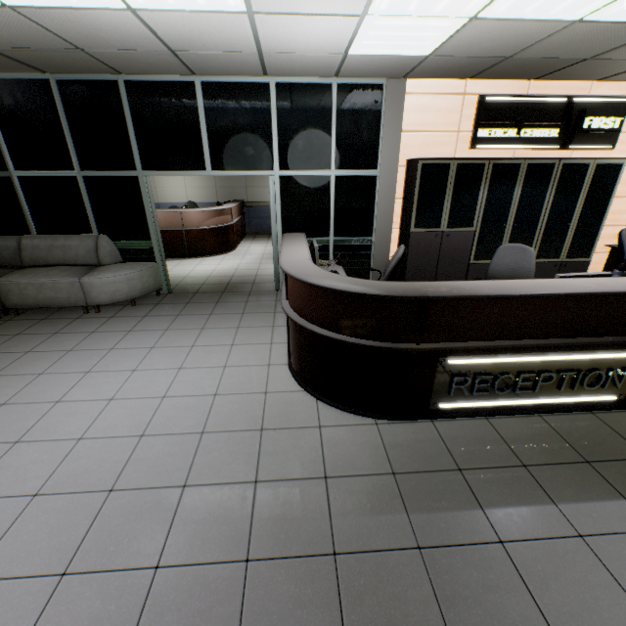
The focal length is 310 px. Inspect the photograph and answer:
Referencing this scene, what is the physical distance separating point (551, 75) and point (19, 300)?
8.53m

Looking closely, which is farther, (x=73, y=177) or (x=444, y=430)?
(x=73, y=177)

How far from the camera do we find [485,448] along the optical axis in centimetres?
250

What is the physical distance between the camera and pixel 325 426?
2.72 metres

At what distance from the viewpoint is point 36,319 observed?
477 cm

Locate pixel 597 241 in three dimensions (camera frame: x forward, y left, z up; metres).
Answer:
(5.32, -4.83, 1.22)

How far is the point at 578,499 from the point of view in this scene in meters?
2.11

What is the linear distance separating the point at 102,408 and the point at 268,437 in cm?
165

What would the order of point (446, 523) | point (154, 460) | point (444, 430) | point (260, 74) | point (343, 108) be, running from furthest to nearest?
point (343, 108)
point (260, 74)
point (444, 430)
point (154, 460)
point (446, 523)

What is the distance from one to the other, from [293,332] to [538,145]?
5.23 m

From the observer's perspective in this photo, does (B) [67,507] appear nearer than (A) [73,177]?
Yes

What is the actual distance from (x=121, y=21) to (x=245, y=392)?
3.64m

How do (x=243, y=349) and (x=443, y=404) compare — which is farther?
(x=243, y=349)

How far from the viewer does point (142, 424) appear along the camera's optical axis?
276 centimetres

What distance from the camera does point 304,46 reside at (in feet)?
11.3

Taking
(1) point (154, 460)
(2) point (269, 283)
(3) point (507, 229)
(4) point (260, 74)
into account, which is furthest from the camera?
(2) point (269, 283)

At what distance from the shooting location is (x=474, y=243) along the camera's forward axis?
204 inches

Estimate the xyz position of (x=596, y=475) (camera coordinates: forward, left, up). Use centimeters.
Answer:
(227, -206, -118)

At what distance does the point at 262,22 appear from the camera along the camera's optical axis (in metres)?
2.90

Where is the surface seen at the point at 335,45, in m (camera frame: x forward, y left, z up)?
(3.42, -0.24, 2.92)

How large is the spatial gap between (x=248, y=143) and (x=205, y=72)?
3.27ft

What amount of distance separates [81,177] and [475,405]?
6.25m

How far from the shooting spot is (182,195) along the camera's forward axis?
10609mm
